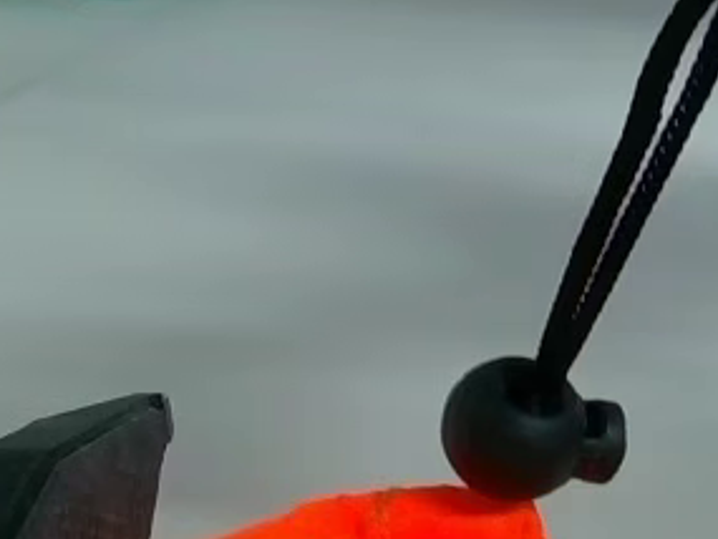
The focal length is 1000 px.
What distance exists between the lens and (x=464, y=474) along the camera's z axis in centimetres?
11.0

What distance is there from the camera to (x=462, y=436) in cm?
10.9

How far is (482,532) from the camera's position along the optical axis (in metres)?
0.126

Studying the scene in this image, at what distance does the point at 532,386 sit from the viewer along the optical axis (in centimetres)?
10.8
